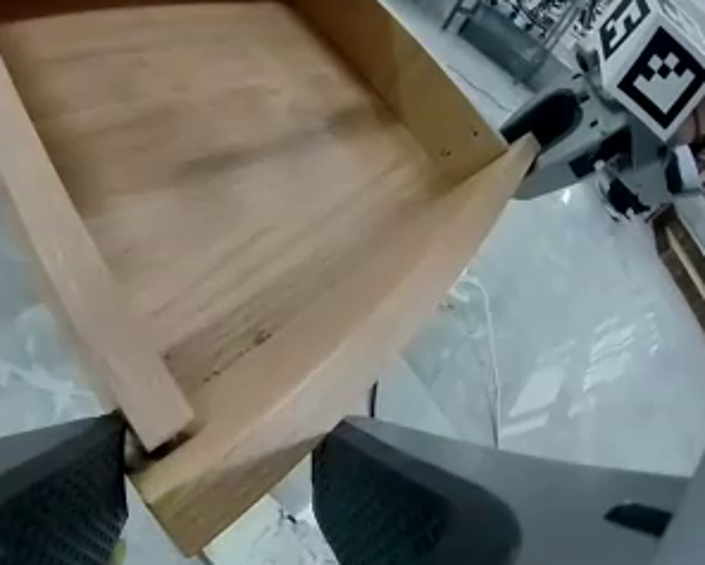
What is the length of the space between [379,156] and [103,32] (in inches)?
9.15

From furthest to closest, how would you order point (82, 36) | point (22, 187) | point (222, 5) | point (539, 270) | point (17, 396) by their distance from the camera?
point (539, 270) > point (17, 396) > point (222, 5) > point (82, 36) > point (22, 187)

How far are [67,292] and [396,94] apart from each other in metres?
0.334

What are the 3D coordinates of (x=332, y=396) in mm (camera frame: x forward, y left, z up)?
(103, 5, -32)

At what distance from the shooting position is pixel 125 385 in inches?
3.16

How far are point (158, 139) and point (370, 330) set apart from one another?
0.516 feet

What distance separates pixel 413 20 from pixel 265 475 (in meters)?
2.716

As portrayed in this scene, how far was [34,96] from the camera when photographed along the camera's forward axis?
127mm

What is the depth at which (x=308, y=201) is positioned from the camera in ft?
0.745

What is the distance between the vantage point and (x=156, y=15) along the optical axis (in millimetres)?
198

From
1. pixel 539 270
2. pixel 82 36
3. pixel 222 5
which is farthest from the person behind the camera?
pixel 539 270

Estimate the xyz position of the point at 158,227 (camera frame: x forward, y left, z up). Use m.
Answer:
(0.157, 0.094, 0.026)

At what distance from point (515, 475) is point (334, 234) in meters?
0.170

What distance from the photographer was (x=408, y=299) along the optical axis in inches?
5.12

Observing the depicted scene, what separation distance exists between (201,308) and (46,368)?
0.336 metres

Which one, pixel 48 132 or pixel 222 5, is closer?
pixel 48 132

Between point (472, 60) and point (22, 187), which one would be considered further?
point (472, 60)

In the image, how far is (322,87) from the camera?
0.287 metres

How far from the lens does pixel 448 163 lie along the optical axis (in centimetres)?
29.6

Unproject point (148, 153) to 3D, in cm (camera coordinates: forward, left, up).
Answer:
(16.5, 10.7, 7.1)

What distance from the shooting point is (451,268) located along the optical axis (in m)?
0.149

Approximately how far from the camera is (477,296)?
2.650 feet

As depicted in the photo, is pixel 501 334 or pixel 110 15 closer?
pixel 110 15
